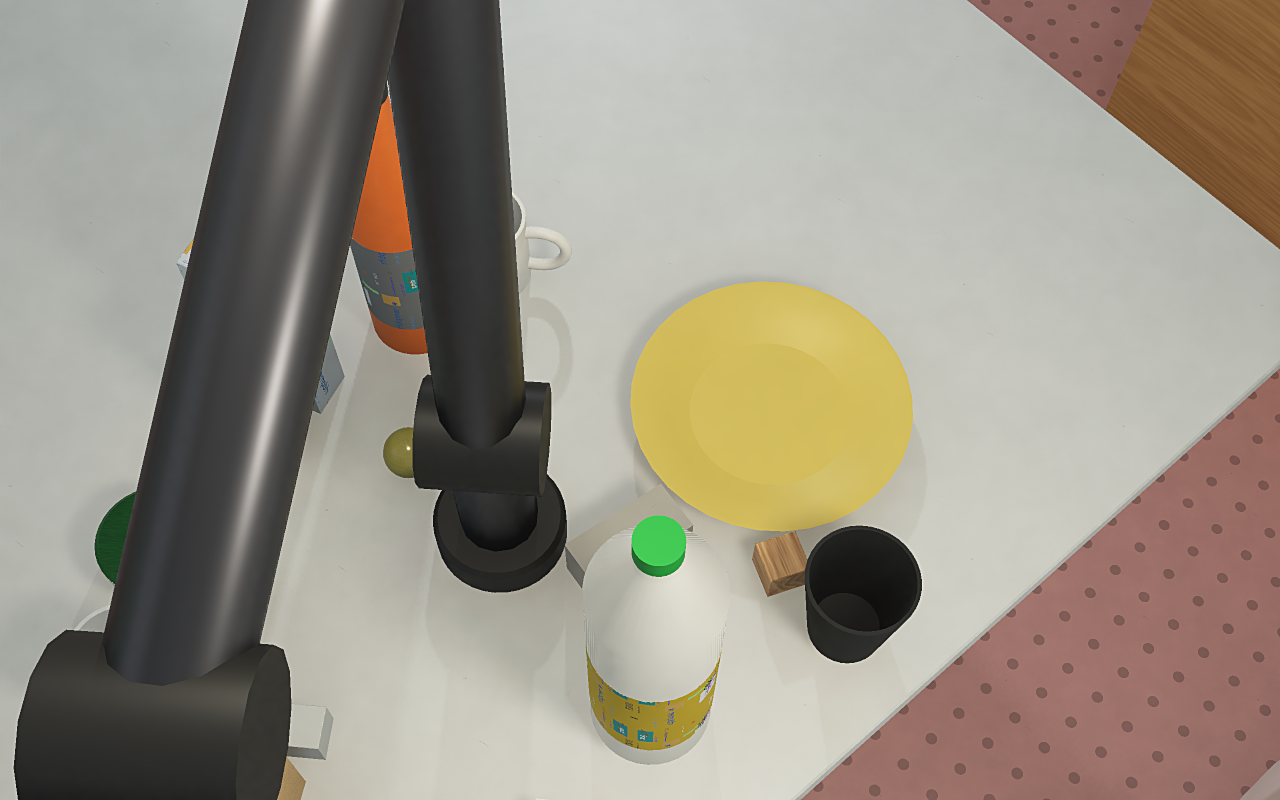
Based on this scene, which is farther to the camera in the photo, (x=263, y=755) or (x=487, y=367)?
(x=487, y=367)

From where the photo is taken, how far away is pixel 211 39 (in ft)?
4.523

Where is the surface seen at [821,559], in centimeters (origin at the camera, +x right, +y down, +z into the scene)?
(12.9, 11.4, 106.1)

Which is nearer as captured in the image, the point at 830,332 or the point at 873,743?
the point at 830,332

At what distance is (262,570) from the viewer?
0.576 meters

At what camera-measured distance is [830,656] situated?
1.095m

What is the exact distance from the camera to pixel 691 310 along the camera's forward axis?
48.01 inches

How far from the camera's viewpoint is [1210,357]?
122.8 cm

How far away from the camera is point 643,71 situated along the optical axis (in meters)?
1.365

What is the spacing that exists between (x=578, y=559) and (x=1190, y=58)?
135.1 cm

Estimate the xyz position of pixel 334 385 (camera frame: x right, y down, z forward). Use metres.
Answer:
(-0.246, -0.012, 1.199)

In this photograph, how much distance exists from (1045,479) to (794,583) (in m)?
0.224

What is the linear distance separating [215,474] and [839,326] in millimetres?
741

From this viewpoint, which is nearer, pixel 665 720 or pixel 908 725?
pixel 665 720

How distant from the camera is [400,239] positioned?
1.077 meters

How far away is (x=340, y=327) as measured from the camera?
48.60 inches

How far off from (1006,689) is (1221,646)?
0.939ft

